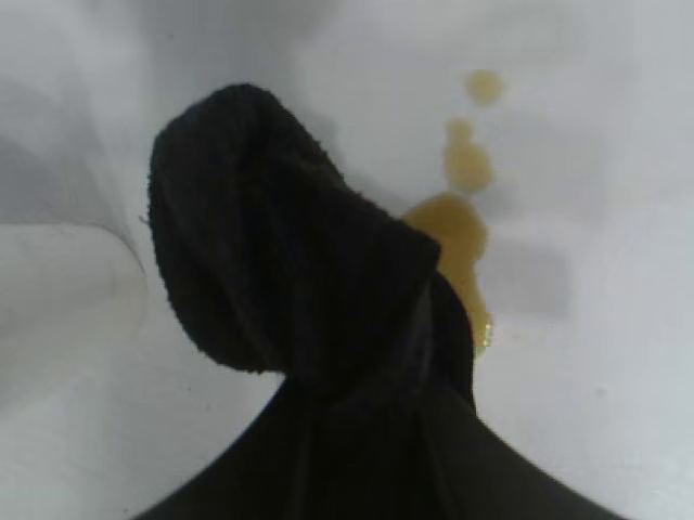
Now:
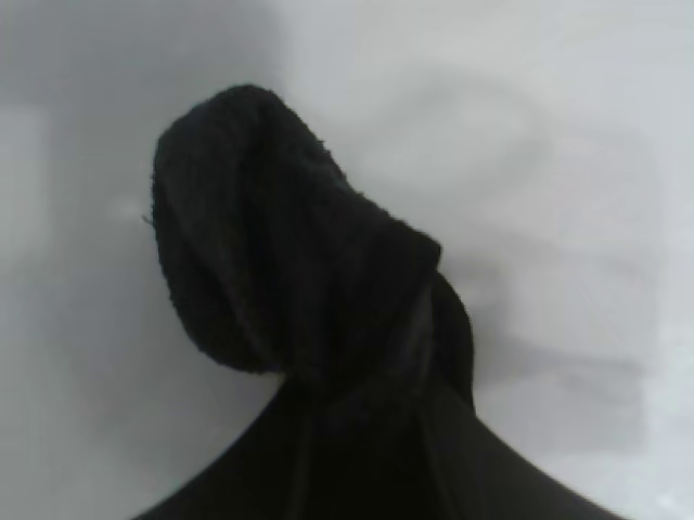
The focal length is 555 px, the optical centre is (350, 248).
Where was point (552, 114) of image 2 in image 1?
out of view
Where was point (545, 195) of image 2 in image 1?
out of view
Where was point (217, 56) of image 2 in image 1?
out of view
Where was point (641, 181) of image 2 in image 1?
out of view
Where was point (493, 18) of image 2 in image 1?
out of view
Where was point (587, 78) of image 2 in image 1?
out of view
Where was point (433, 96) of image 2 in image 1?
out of view
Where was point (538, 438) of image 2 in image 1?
[642, 223]
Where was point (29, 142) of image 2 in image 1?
out of view
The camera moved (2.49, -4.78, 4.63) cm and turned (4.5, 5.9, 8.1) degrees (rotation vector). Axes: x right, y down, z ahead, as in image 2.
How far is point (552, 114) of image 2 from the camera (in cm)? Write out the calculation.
In image 1: out of view, so can't triangulate
Estimated depth ≈ 12.7 cm
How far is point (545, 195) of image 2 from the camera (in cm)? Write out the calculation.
In image 1: out of view, so can't triangulate
Estimated depth ≈ 12.7 cm
